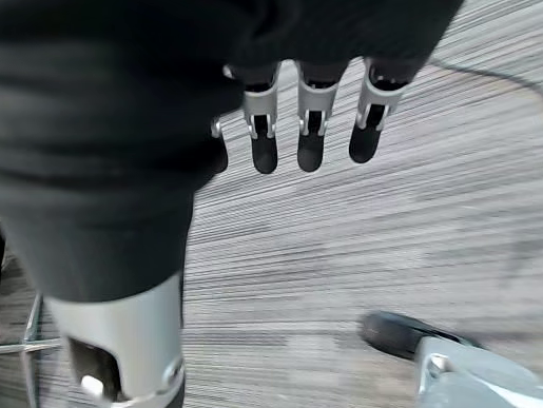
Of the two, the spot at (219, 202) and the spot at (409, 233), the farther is the spot at (219, 202).
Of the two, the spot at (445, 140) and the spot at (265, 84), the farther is the spot at (445, 140).
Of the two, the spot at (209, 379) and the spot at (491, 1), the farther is the spot at (209, 379).
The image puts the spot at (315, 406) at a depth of 579 mm.
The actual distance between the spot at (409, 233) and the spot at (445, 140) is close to 165 mm.
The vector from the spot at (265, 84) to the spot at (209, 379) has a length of 716 mm.
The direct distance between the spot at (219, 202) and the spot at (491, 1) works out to 623 mm.
